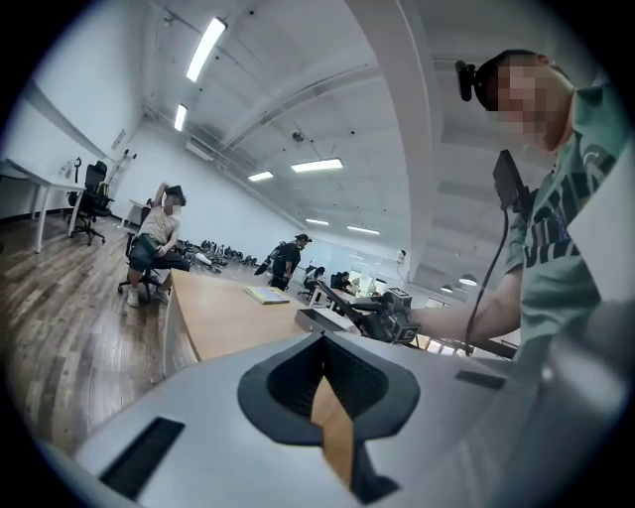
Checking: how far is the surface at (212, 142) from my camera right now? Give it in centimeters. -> 318.7 centimeters
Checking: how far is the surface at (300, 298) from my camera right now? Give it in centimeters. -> 442.8 centimeters
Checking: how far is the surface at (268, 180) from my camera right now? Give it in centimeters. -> 514.5 centimeters
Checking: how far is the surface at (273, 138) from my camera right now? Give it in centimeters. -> 313.7 centimeters
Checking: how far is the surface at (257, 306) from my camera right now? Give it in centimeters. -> 69.7 centimeters
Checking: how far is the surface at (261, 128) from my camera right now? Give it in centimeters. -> 282.0 centimeters
